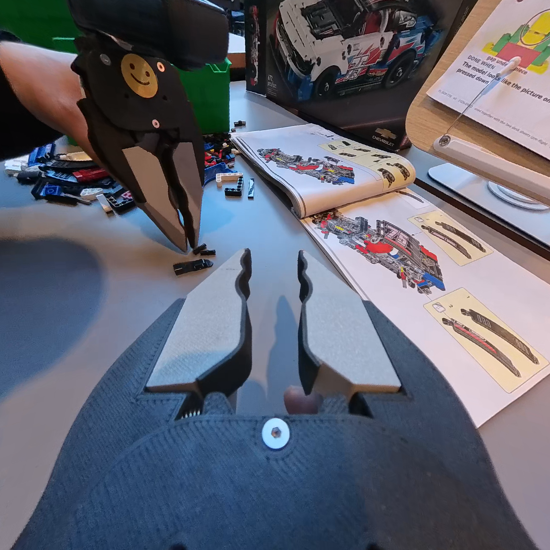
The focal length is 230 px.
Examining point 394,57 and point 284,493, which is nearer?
point 284,493

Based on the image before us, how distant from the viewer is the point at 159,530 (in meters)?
0.038

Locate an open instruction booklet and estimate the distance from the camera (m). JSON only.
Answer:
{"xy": [327, 166], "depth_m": 0.344}

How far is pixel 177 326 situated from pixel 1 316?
231mm

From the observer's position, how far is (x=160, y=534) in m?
0.037

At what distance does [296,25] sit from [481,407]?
66.4 cm

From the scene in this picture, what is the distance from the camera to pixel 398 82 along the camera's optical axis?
38.0cm

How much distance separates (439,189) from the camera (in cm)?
36.2

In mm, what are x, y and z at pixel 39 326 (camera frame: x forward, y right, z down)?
(193, -197, 43)

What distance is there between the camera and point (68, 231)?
0.263 metres

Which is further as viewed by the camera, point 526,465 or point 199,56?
point 526,465

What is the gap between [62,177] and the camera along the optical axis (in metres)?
0.317

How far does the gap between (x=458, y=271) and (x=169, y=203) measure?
30.6 cm

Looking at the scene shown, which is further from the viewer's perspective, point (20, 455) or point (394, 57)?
point (394, 57)

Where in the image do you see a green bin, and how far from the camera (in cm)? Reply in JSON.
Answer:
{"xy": [208, 89], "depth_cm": 38.2}

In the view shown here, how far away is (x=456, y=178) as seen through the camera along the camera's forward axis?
1.238 feet

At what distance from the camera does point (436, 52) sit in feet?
1.079

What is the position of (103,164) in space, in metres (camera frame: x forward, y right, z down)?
(0.177, -0.132, -0.085)

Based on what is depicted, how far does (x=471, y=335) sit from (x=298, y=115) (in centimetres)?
56.2

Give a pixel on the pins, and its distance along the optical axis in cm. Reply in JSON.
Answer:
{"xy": [204, 250], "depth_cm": 24.9}
